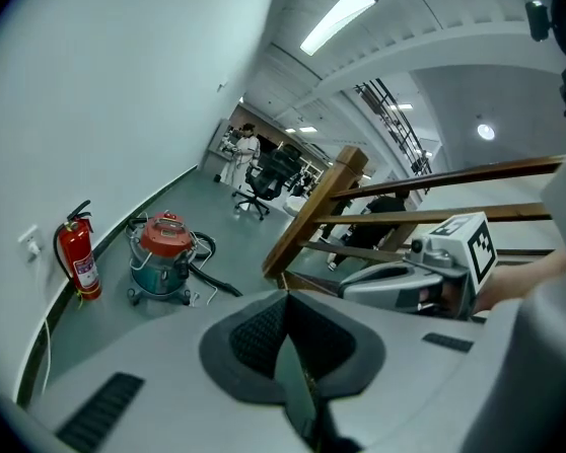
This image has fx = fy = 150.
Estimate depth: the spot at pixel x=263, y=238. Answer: The camera is 193.6 centimeters from the spot at pixel x=263, y=238.
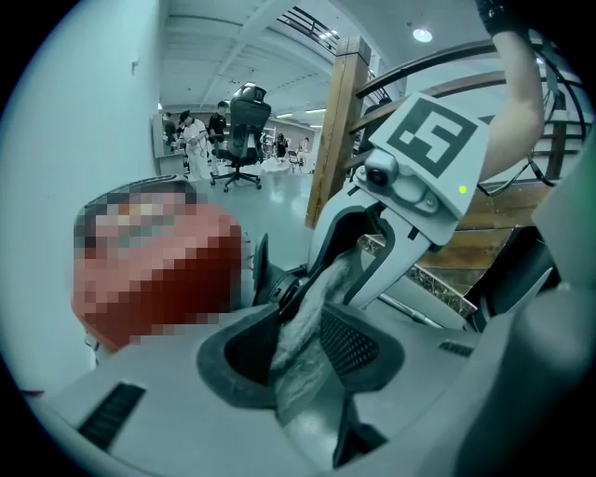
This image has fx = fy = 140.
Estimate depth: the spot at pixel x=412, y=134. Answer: The camera is 7.5 centimeters from the spot at pixel x=412, y=134.
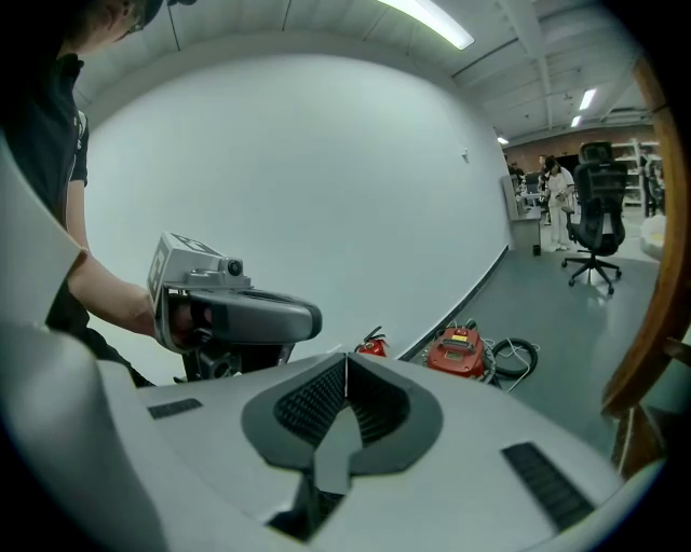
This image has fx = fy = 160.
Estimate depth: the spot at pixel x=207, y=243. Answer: The camera is 53.8 centimeters from the spot at pixel x=207, y=243.
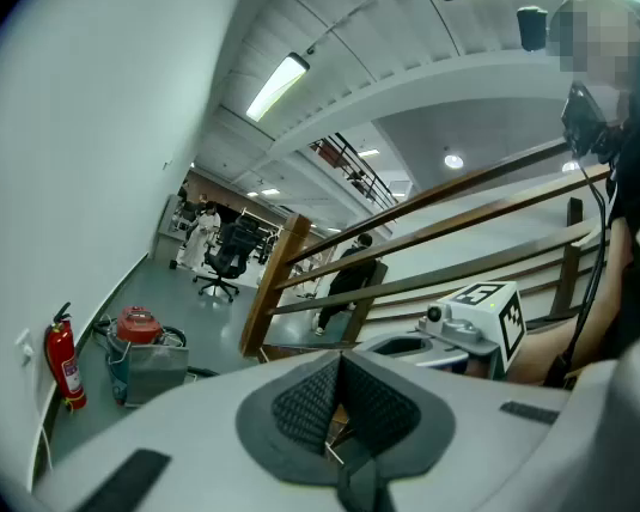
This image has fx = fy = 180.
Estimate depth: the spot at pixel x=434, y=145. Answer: The camera is 361.3 centimeters from the spot at pixel x=434, y=145.
